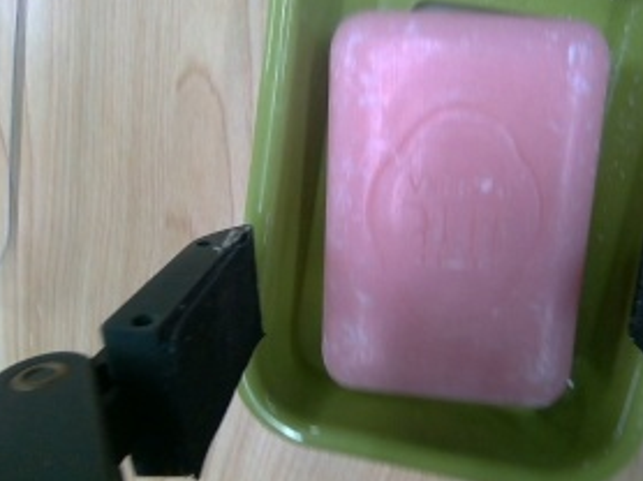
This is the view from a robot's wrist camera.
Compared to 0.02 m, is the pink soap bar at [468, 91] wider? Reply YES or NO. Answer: YES
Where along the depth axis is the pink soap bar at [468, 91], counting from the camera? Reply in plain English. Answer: I'd estimate 0.089 m.
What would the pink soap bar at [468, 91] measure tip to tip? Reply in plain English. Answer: Maybe 0.074 m.
